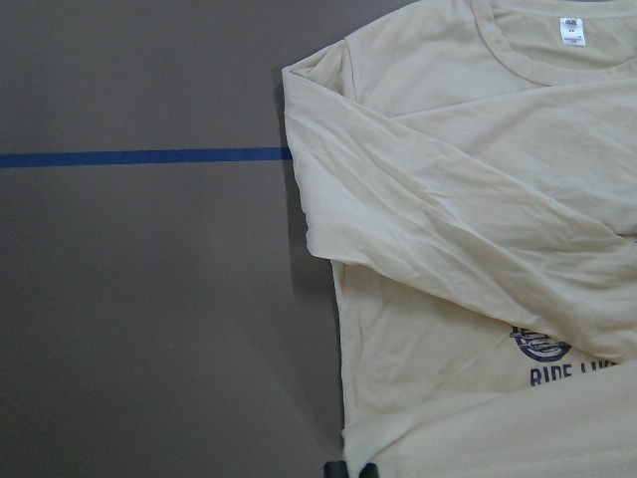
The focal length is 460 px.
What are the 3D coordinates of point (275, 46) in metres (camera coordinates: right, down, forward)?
(-0.035, -0.154, 0.365)

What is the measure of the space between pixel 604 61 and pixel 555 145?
9.3 cm

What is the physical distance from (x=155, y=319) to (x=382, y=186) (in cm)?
18.8

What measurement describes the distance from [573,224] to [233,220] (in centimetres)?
25.6

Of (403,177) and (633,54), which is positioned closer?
(403,177)

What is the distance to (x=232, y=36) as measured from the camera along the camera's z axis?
0.363m

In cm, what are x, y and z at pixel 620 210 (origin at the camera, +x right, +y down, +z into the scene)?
(23.5, -2.4, 36.0)

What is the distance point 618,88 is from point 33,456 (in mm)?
517

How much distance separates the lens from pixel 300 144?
13.46 inches

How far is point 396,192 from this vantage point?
1.127ft

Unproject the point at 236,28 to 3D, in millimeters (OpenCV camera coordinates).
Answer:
(-65, -168, 364)

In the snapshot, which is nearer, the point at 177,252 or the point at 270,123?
the point at 177,252

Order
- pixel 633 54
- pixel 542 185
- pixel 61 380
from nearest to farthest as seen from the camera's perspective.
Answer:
pixel 61 380, pixel 542 185, pixel 633 54

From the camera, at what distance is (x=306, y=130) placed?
0.344m

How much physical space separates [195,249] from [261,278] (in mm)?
52

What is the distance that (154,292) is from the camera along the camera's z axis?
0.326 m

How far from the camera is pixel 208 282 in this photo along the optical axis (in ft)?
1.083

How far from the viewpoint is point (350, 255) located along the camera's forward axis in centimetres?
31.7

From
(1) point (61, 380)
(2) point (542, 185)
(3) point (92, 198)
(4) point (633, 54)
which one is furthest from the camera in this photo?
(4) point (633, 54)

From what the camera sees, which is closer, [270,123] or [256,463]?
[256,463]

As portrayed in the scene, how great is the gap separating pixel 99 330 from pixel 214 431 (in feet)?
0.346

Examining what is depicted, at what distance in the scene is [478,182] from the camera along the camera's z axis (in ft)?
1.149

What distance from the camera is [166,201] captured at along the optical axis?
13.27 inches
